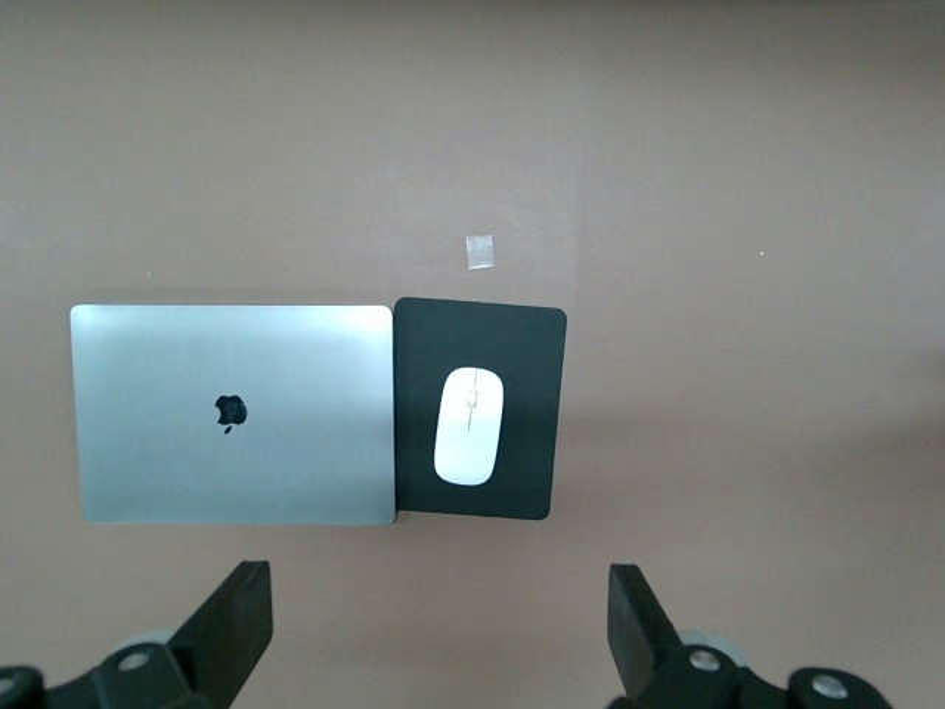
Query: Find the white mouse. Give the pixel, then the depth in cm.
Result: (470, 424), 53 cm
